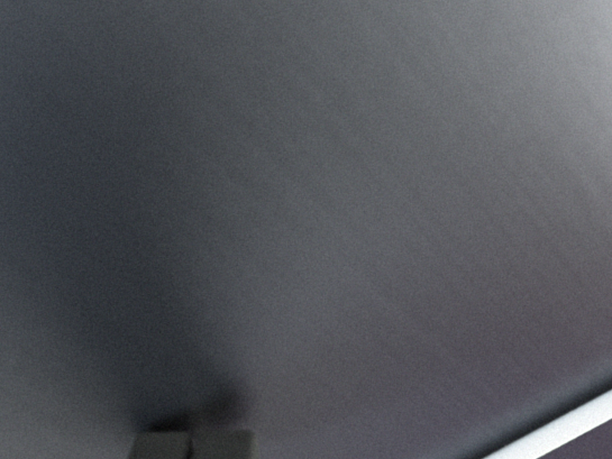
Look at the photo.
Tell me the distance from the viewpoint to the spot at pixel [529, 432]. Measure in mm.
110 mm
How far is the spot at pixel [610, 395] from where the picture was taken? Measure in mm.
107 mm
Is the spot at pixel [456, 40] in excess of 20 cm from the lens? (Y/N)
N
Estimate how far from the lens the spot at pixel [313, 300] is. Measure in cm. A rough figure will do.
9 cm
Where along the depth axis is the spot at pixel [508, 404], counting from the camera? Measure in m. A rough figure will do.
0.11 m
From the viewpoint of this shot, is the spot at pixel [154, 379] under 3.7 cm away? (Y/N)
N
